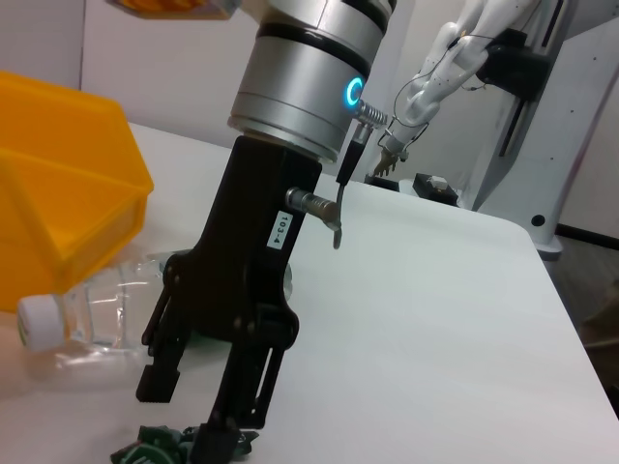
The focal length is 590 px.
Camera distance of the yellow trash can at x=58, y=193? Give it in cm. Answer in a sentence.
Answer:
I'd estimate 48.0 cm.
Can you tell me whether point x=398, y=135 or point x=310, y=141 is closer to the camera? Answer in a sentence.
Answer:
Point x=310, y=141 is the nearer one.
Kindly provide the distance between point x=152, y=269 and the yellow trash can at x=58, y=193. Give it in cm. Tell me briefly.
Answer:
Best guess: 15.2 cm.
How much distance separates the camera from point x=345, y=62? Give it in cm. Answer in a sentence.
Answer:
It's about 26.7 cm away.
Please report the distance between the lens and point x=484, y=158. Give it in cm. Tell me briefly.
Answer:
220.7 cm, roughly.
